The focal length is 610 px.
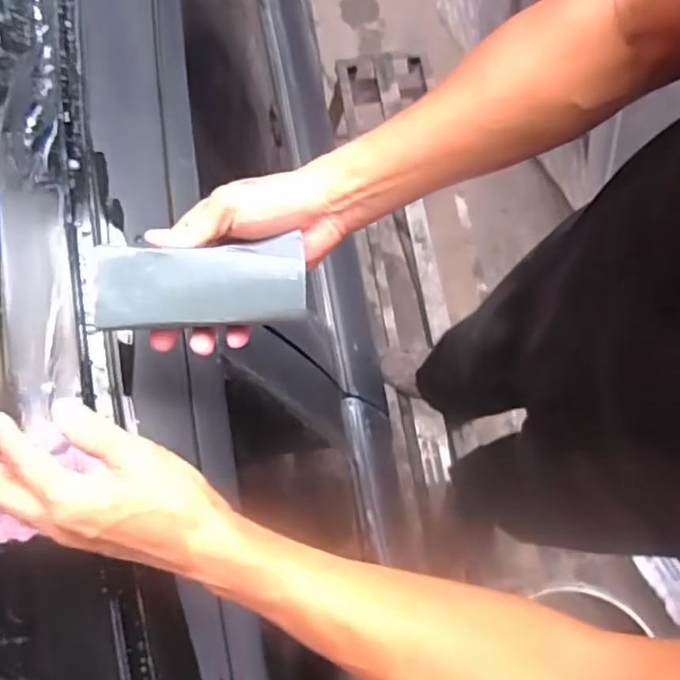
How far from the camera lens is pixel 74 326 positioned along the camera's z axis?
534 millimetres

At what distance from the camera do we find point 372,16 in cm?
223.1

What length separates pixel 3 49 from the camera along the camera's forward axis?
1.902ft

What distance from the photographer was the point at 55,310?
53.1 cm

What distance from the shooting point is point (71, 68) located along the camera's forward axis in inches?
23.90

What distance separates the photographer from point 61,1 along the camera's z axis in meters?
0.629

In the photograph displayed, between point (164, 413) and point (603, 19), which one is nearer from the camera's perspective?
point (603, 19)

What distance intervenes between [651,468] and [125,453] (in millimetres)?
335

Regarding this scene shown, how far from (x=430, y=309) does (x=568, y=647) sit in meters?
1.204

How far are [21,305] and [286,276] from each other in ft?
0.860

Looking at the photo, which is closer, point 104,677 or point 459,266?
point 104,677

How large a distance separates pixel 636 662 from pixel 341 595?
0.155 m

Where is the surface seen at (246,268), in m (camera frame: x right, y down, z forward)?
(-0.063, -0.048, 0.409)

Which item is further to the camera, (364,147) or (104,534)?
(364,147)

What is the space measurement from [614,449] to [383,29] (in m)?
2.148

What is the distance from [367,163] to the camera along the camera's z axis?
42.6 cm

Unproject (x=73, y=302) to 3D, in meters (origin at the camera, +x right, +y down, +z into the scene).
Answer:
(-0.236, -0.033, 0.539)

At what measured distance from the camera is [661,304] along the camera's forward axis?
330mm

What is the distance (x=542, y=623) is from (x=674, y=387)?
14.9 centimetres

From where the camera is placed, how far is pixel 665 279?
32.2 centimetres

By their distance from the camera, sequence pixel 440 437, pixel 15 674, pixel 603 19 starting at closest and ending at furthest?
pixel 603 19 → pixel 15 674 → pixel 440 437

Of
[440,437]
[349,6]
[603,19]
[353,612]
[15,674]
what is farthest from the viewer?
[349,6]

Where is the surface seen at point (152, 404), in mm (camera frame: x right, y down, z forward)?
(-168, 57, 543)
